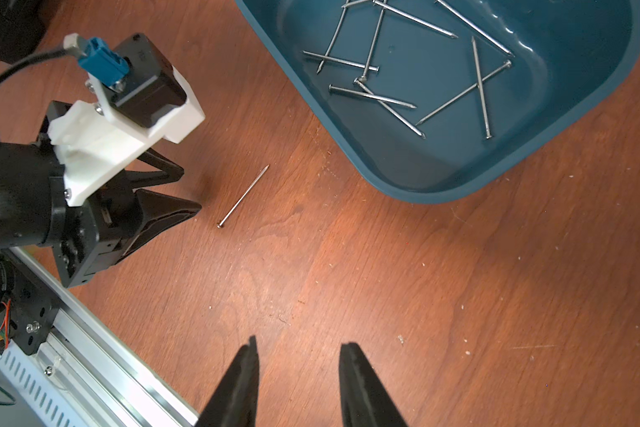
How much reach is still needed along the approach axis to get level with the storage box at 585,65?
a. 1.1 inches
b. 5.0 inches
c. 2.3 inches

b. 5.0 inches

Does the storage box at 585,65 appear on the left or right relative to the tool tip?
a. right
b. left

a. right

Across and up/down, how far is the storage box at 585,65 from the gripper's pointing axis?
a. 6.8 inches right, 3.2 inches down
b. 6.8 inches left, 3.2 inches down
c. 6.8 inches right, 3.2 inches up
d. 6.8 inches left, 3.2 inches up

c. 6.8 inches right, 3.2 inches up

